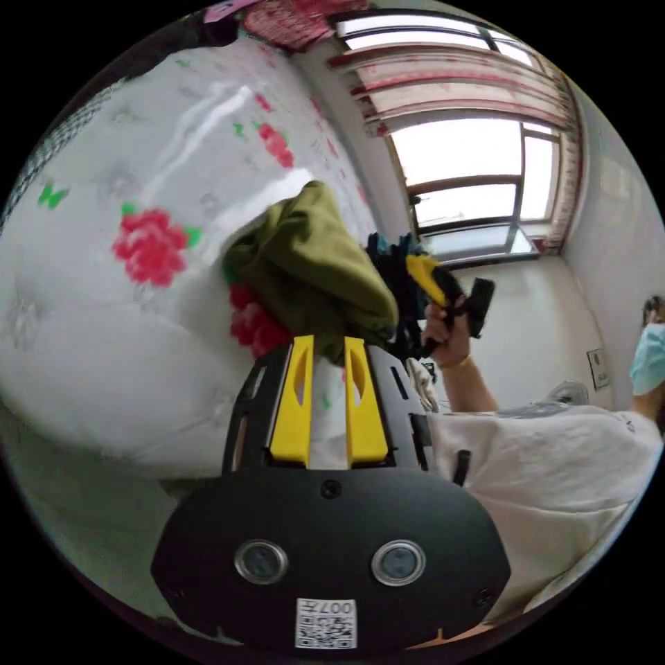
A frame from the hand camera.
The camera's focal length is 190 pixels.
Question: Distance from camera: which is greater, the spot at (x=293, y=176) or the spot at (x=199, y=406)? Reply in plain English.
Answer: The spot at (x=293, y=176), it's more distant.

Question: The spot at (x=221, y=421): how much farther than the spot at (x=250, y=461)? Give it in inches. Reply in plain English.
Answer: Around 4.7 inches deeper.

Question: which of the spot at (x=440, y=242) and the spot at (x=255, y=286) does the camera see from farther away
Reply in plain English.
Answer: The spot at (x=440, y=242) is further away.

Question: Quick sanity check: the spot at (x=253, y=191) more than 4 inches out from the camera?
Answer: yes

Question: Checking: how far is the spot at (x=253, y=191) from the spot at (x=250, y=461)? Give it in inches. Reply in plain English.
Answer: They're about 15.0 inches apart.

